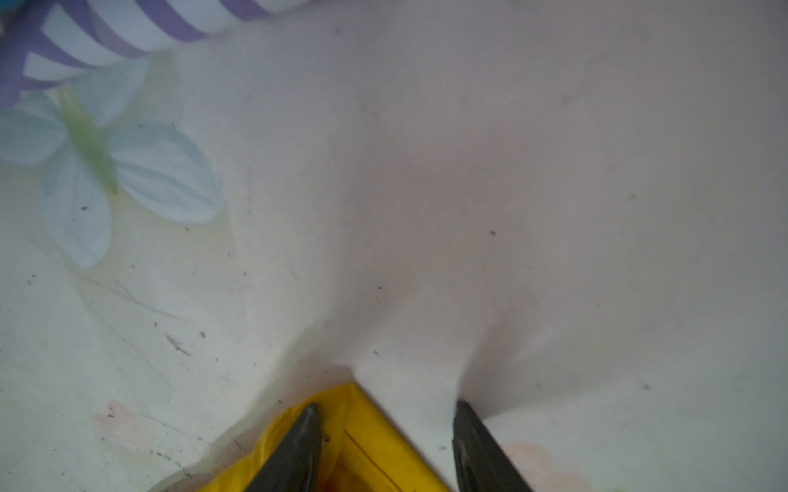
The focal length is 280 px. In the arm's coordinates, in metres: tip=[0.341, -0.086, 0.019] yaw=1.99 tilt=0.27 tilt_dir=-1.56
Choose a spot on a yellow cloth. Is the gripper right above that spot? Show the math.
Yellow cloth: pixel (367, 458)
Going straight down, the gripper lands at: (388, 400)
Error right in the image: about -0.007 m
Error up in the image: about -0.022 m
Image right, in the arm's axes = (cos(yaw), sin(yaw)) = (cos(1.99), sin(1.99)) = (-0.407, 0.913)
Image up, in the arm's axes = (-sin(yaw), cos(yaw)) = (-0.913, -0.407)
Move = error right * image right + error up * image up = -0.007 * (-0.407, 0.913) + (-0.022) * (-0.913, -0.407) = (0.023, 0.003) m
Target = tip + move = (0.341, -0.086) + (0.023, 0.003) = (0.364, -0.083) m
Distance to move = sqrt(0.023^2 + 0.003^2) = 0.023 m
Lined up (within 0.02 m)? 0.023 >= 0.02, so no
